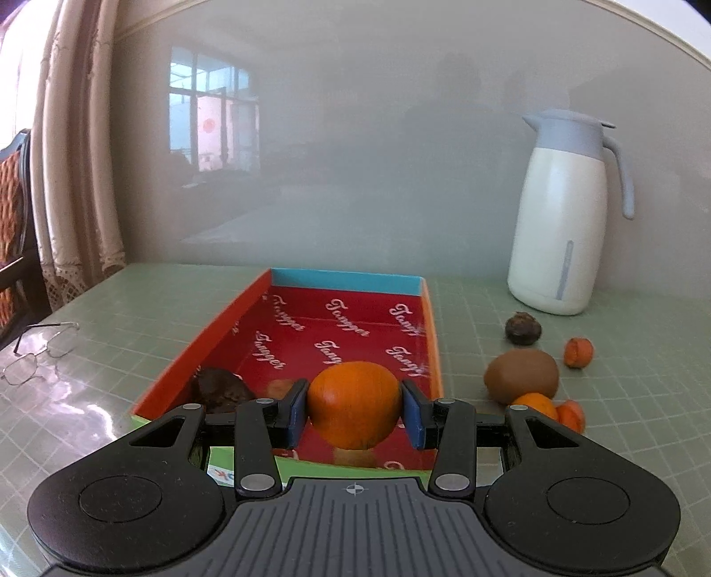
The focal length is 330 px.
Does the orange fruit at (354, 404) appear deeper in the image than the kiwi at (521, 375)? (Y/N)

N.

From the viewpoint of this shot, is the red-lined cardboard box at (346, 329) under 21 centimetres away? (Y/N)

N.

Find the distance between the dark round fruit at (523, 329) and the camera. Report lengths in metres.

Maybe 0.32 metres.

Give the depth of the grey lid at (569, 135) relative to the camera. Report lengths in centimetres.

30 centimetres, roughly.

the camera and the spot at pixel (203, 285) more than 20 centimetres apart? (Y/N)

Y.

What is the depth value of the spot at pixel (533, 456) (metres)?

About 0.07 metres.

